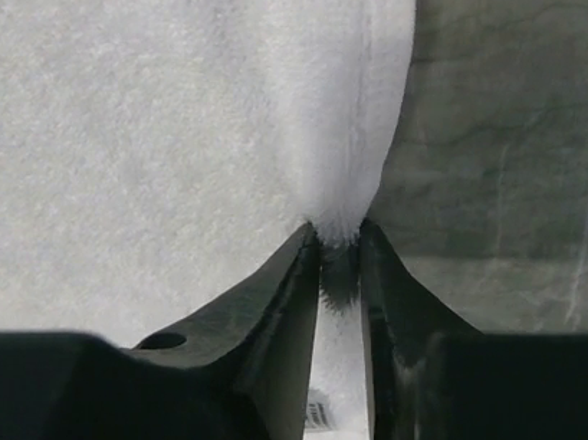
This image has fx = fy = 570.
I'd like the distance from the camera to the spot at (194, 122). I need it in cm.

Maybe 13.5 centimetres.

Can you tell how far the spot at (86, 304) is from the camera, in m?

0.184 metres.

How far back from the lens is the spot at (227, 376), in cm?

About 6.9 centimetres from the camera.

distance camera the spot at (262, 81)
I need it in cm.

12.5 centimetres.

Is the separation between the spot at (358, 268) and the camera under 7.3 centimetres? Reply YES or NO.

NO.

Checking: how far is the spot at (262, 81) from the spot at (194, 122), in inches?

That's roughly 0.8 inches.

